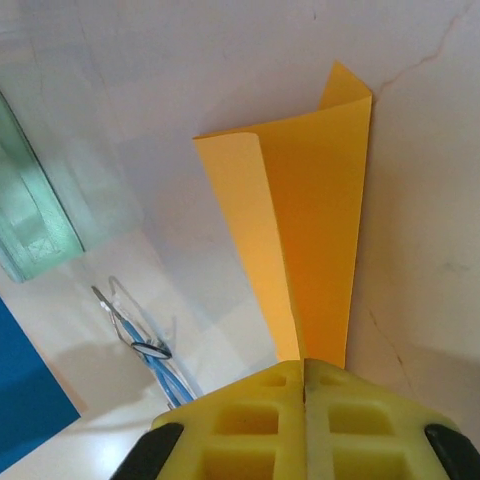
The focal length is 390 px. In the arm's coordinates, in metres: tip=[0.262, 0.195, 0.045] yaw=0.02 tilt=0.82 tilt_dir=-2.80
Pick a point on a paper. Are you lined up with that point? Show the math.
Paper: pixel (286, 177)
Where the gripper would land if it went straight down: (391, 303)
Error right in the image ≈ -0.034 m
Error up in the image ≈ 0.030 m
Image right, in the arm's axes = (cos(yaw), sin(yaw)) = (cos(0.02), sin(0.02)) = (1.000, 0.020)
Image up, in the arm's axes = (-sin(yaw), cos(yaw)) = (-0.020, 1.000)
Move = error right × image right + error up × image up = -0.034 × (1.000, 0.020) + 0.030 × (-0.020, 1.000) = (-0.035, 0.029) m
New position = tip + move = (0.262, 0.195) + (-0.035, 0.029) = (0.227, 0.224) m
Distance to move = √((-0.035)² + 0.029²) = 0.045 m
Lined up (within 0.02 m)? 0.045 ≥ 0.02, so no
